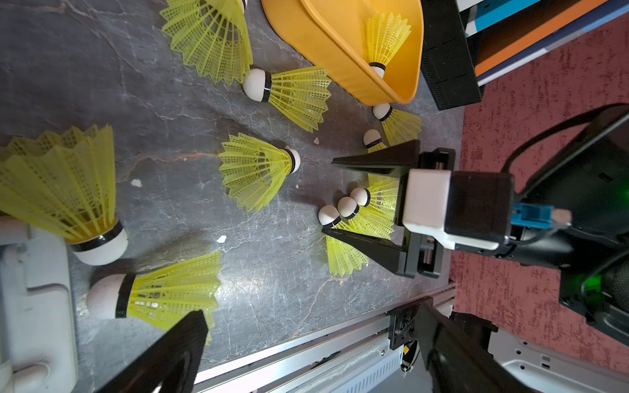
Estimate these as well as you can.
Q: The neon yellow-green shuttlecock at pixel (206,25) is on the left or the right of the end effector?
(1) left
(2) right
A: 1
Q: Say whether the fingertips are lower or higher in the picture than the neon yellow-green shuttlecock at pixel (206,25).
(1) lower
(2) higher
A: 1
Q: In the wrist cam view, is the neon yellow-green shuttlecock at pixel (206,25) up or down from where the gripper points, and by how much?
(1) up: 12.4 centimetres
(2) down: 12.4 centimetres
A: 1
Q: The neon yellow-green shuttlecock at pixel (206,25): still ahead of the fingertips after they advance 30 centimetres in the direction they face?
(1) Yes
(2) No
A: 2
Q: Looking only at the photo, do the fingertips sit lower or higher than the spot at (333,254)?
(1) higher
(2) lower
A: 2
